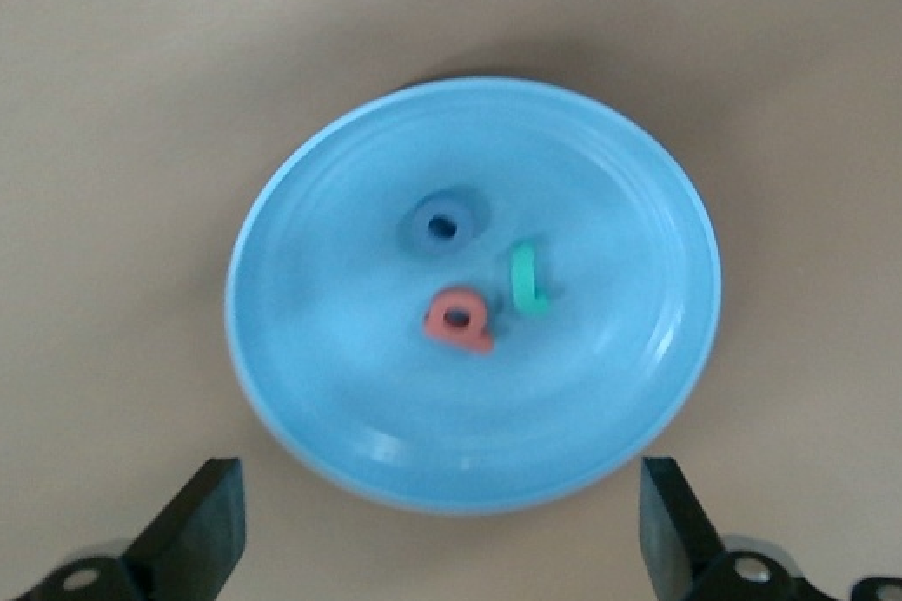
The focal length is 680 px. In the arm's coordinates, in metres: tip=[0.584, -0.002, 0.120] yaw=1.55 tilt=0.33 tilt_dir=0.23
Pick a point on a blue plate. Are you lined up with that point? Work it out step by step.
Blue plate: at (409, 200)
Going straight down, the gripper lands at: (435, 254)
Offset right in the picture ≈ -0.009 m
Offset up in the picture ≈ 0.023 m
Picture right, in the arm's axes = (cos(yaw), sin(yaw)) = (cos(1.55), sin(1.55)) = (0.021, 1.000)
Picture up, in the arm's axes = (-sin(yaw), cos(yaw)) = (-1.000, 0.021)
Move = offset right × picture right + offset up × picture up = -0.009 × (0.021, 1.000) + 0.023 × (-1.000, 0.021) = (-0.023, -0.009) m
Target = tip + move = (0.584, -0.002) + (-0.023, -0.009) = (0.561, -0.011) m
Length of the move = √((-0.023)² + (-0.009)²) = 0.025 m
Lined up (within 0.02 m)? 0.025 ≥ 0.02, so no
